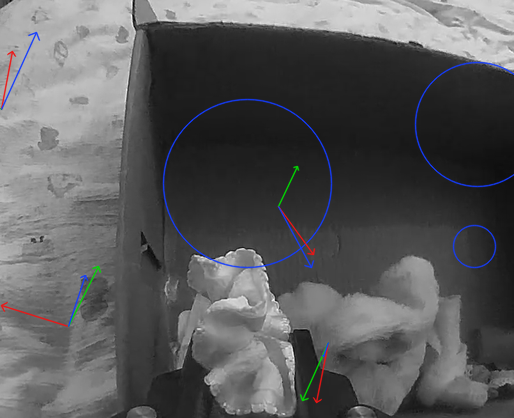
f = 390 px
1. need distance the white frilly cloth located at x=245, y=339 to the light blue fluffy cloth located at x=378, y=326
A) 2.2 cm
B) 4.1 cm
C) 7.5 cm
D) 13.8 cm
C)
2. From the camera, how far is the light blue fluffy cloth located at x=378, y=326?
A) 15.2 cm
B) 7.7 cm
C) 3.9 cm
A)
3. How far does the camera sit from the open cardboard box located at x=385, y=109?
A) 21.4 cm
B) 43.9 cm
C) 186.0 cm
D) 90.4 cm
A)
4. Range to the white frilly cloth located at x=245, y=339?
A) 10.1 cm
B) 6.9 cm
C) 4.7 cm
A)
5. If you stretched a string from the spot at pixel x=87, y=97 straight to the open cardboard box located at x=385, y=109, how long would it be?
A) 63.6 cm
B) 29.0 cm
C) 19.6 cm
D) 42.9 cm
B)
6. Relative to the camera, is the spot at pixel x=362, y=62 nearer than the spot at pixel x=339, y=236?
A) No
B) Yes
B)
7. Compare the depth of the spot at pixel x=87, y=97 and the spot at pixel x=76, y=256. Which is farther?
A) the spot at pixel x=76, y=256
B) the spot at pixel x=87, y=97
B)
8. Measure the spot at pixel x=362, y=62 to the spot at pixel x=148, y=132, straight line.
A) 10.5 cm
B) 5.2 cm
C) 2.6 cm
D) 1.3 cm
A)
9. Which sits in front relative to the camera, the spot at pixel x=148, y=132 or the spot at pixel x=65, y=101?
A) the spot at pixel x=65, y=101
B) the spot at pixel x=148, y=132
B)
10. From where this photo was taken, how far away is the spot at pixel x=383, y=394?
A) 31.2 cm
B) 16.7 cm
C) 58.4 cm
B)
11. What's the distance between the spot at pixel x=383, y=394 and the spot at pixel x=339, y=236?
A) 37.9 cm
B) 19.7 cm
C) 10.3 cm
C)
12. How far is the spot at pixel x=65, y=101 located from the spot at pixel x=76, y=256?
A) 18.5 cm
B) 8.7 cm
A)
